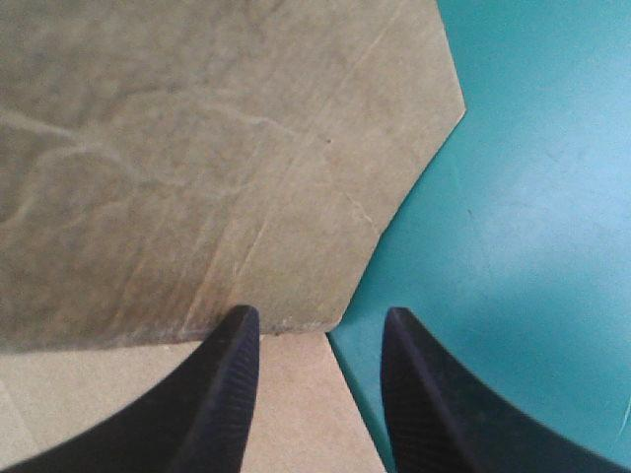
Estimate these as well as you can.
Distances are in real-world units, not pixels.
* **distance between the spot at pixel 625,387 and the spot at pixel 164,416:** 15.0 cm
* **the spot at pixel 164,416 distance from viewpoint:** 7.2 cm
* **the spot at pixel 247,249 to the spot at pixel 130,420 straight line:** 5.8 cm
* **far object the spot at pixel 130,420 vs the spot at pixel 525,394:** the spot at pixel 525,394
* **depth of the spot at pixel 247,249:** 12.4 cm
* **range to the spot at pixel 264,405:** 21.1 cm
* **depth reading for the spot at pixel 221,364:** 8.9 cm
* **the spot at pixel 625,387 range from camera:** 15.7 cm
